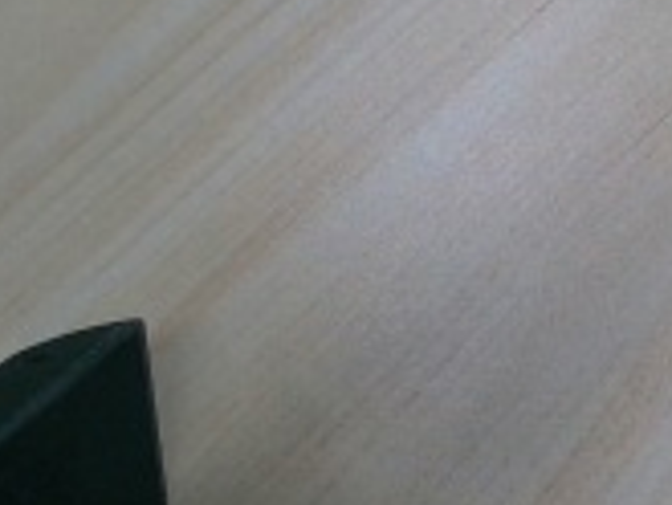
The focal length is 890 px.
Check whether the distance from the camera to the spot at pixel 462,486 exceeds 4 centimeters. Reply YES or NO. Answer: YES.
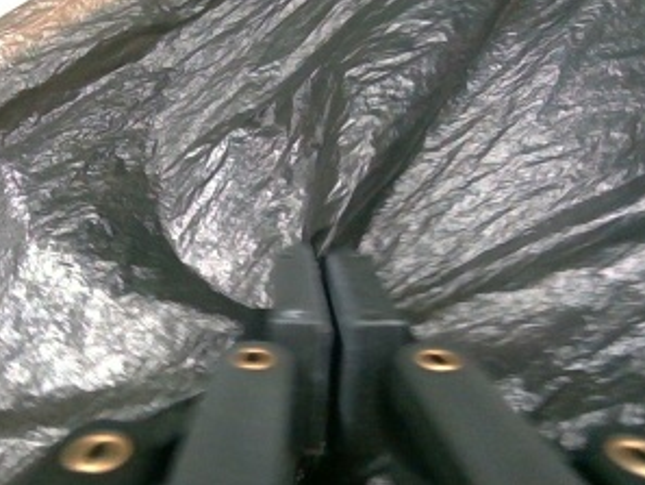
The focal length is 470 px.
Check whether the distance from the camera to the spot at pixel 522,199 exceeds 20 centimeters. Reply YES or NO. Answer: NO.
